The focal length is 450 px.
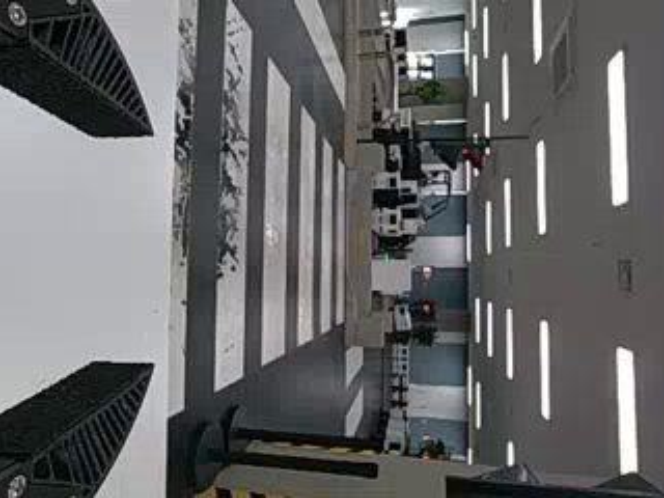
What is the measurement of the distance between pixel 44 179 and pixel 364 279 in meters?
7.095

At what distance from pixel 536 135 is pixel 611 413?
12.906 ft

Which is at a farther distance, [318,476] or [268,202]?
[268,202]

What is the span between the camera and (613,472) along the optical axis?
393.3 centimetres

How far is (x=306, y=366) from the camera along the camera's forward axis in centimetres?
438.3

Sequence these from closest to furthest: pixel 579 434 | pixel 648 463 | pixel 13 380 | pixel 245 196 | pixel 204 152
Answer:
pixel 13 380 < pixel 204 152 < pixel 245 196 < pixel 648 463 < pixel 579 434

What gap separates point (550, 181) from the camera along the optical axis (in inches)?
228.54

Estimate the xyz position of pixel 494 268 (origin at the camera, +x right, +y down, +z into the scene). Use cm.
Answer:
(340.4, 41.2, 961.1)

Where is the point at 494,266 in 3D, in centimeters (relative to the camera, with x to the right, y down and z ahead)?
(340.5, 36.9, 961.3)

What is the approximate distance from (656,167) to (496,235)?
635.5 cm

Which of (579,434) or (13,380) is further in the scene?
(579,434)

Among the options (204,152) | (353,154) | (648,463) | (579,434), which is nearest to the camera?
(204,152)

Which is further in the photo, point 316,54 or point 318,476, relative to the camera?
point 316,54

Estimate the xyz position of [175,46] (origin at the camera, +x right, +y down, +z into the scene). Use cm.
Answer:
(-22.6, -29.2, 63.5)

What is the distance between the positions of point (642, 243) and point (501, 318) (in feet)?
19.178

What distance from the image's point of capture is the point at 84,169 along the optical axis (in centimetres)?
45.3

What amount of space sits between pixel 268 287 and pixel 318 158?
2012 millimetres

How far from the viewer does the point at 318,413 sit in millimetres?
4866

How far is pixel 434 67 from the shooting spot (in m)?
11.911

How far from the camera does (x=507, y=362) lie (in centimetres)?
829.1

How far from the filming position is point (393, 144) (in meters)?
8.882

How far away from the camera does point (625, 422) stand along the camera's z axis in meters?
3.635

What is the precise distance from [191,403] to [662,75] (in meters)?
3.683
